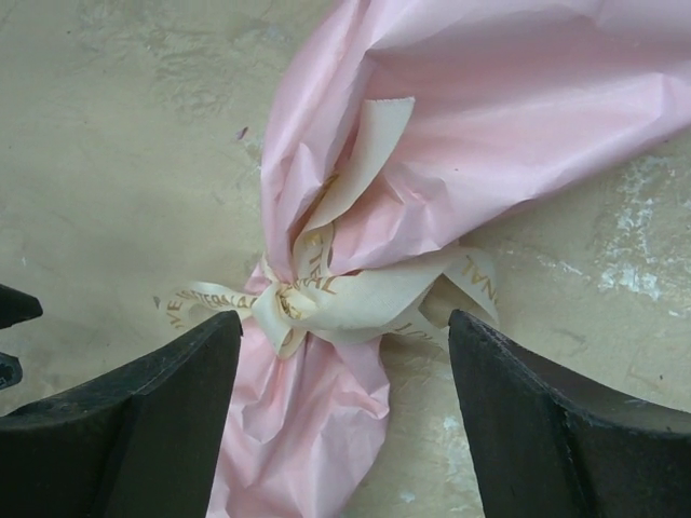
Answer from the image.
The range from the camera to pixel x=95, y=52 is 38 centimeters.
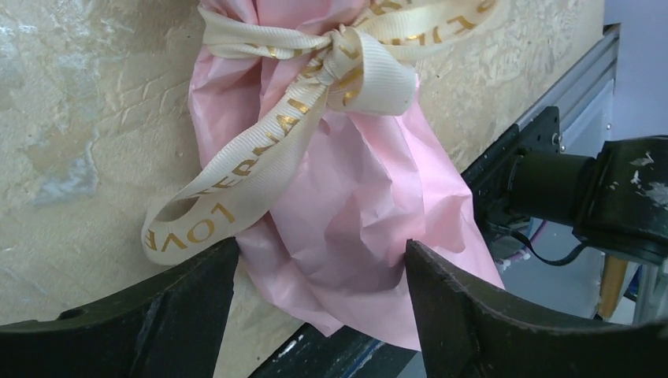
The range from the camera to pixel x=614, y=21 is 44 centimeters.
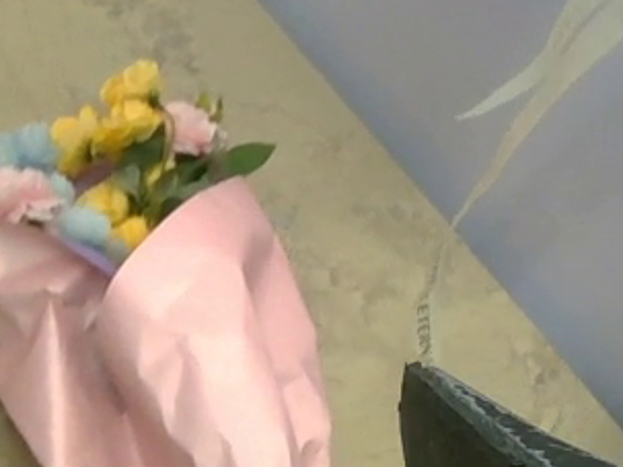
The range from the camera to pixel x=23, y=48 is 77 centimeters.
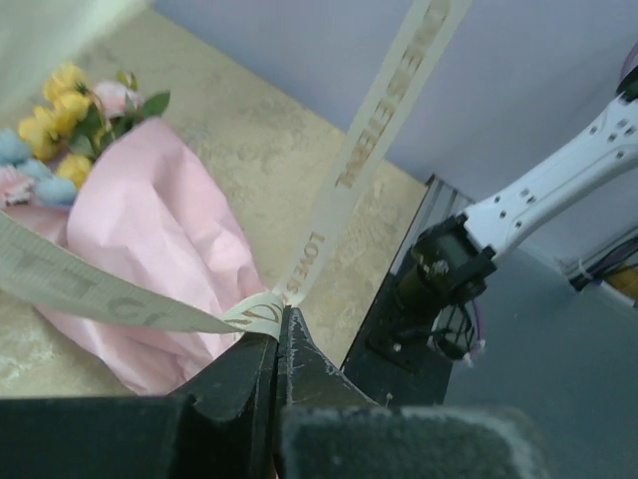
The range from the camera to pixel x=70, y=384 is 37 centimeters.
